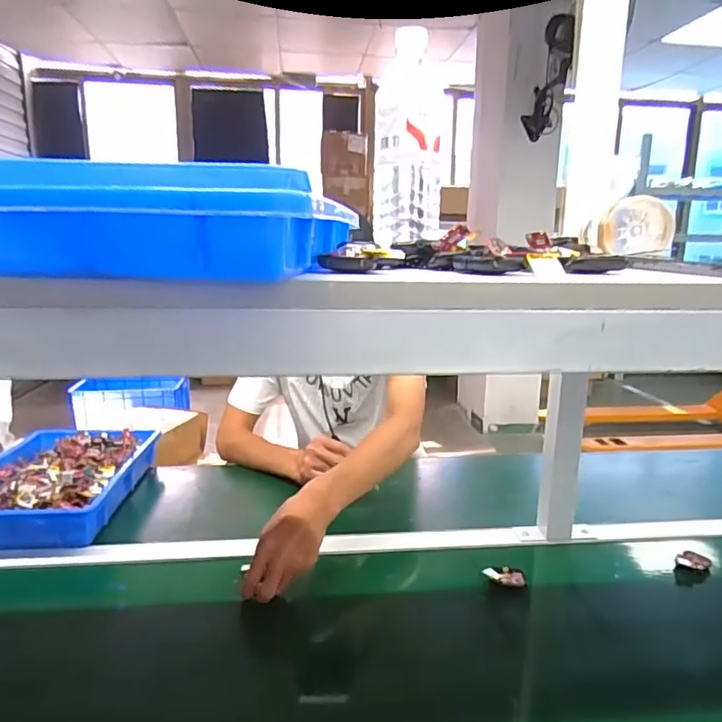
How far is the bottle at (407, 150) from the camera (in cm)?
55.8
